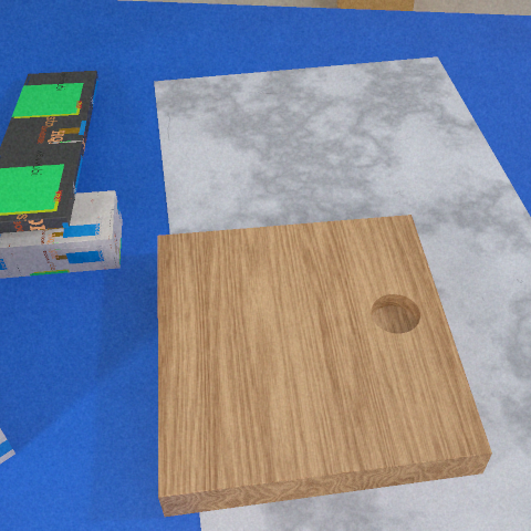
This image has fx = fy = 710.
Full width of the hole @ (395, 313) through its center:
2.7 cm
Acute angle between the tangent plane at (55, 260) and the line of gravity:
0 degrees
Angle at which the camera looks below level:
48 degrees
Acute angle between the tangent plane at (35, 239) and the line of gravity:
88 degrees
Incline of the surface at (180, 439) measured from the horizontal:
0 degrees
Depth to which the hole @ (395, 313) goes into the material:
1.0 cm
